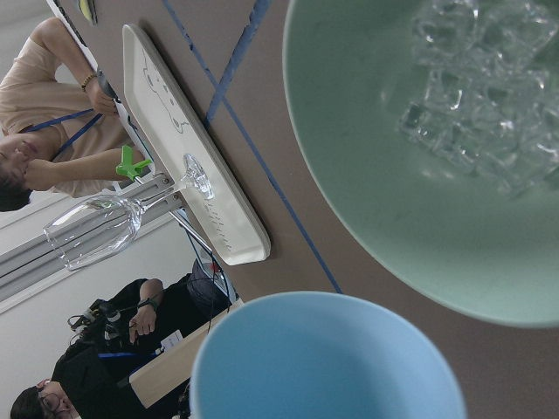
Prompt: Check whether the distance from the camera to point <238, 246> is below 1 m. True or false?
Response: True

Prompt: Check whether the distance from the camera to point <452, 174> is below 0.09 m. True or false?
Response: False

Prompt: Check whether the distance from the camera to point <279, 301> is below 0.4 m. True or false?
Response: True

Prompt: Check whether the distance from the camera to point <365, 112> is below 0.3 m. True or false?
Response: True

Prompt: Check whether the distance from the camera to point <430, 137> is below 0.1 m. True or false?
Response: False

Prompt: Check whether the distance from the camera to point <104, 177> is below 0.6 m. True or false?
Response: False

